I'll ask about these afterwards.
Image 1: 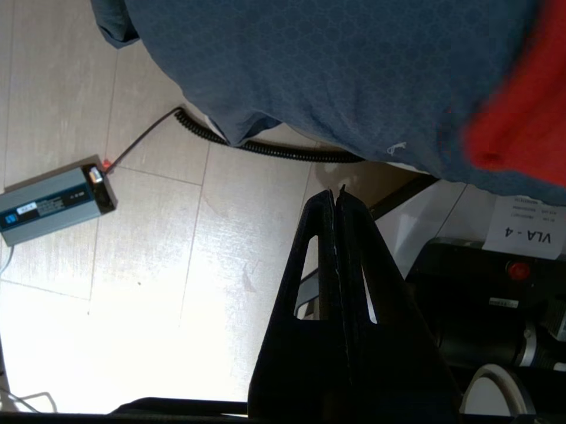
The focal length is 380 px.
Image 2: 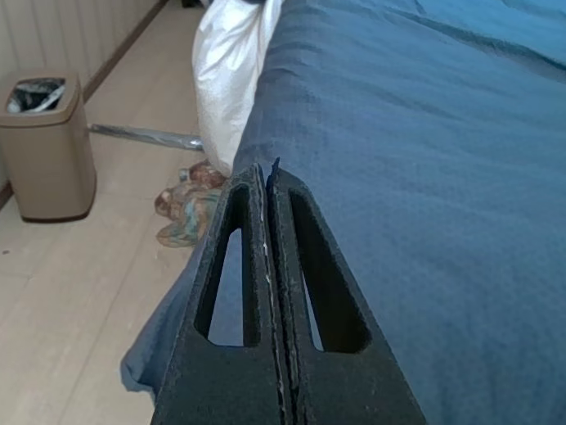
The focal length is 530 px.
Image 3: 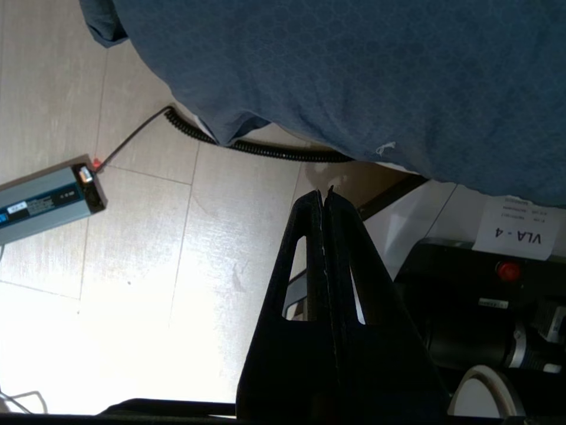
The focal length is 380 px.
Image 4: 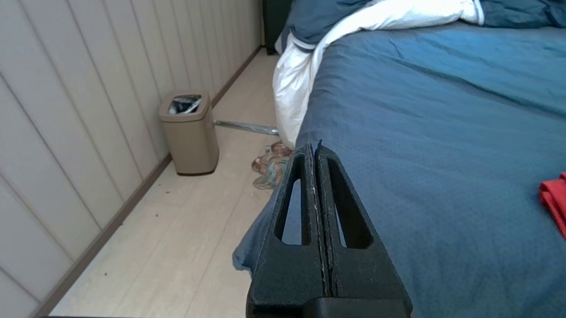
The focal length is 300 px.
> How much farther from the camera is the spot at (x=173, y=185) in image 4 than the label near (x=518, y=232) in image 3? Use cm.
54 centimetres
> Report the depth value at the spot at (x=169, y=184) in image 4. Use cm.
~102 centimetres
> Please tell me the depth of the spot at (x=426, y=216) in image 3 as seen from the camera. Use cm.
~49 centimetres
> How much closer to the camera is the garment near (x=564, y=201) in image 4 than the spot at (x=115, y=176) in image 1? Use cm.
44 centimetres
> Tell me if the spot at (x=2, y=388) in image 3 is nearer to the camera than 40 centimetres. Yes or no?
No
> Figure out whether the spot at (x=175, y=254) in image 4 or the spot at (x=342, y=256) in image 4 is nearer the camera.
The spot at (x=342, y=256) in image 4
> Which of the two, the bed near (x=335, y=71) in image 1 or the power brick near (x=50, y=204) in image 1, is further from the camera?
The power brick
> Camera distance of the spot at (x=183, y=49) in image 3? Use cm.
~22 centimetres
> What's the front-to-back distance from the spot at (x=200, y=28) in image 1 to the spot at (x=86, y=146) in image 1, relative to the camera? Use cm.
~56 centimetres
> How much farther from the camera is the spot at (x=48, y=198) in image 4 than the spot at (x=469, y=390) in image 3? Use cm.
32 centimetres
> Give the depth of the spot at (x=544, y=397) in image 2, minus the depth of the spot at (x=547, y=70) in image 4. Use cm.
-27 centimetres
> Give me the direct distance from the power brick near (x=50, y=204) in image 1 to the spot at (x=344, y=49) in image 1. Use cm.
~76 centimetres
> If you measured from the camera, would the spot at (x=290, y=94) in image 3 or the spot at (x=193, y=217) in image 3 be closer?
The spot at (x=290, y=94) in image 3
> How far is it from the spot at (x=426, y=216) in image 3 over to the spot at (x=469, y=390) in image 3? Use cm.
~21 centimetres
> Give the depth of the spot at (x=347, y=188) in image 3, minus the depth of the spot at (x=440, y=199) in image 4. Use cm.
39 centimetres
